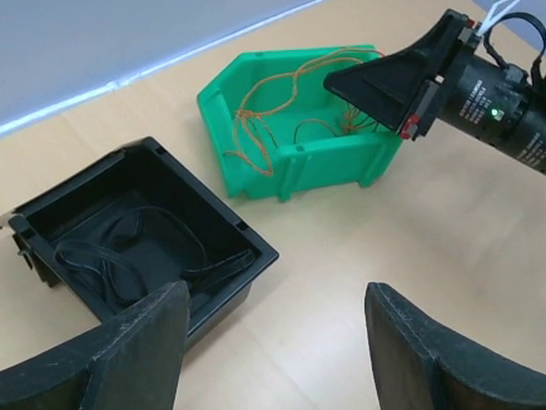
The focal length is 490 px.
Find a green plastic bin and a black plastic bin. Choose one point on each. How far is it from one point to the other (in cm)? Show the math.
Green plastic bin: pixel (314, 158), depth ≈ 43.3 cm
Black plastic bin: pixel (132, 225), depth ≈ 41.9 cm
Offset across the image ≈ 16.8 cm
Depth offset = 43.3 − 41.9 = 1.4 cm
Total distance = √(offset across the image² + depth offset²) = √(16.8² + 1.4²) = 16.9 cm
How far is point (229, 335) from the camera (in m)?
0.39
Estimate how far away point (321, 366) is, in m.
0.40
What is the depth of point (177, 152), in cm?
47.3
